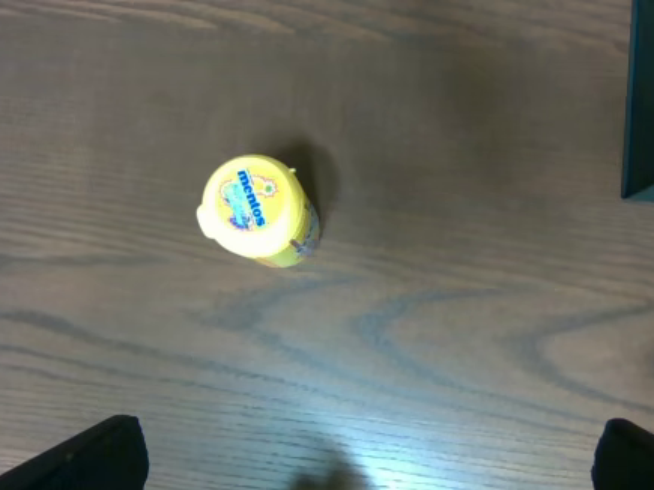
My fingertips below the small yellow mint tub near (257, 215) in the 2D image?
Yes
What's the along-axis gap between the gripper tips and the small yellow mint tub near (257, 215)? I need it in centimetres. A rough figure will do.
18 centimetres
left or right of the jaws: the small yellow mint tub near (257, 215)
Left
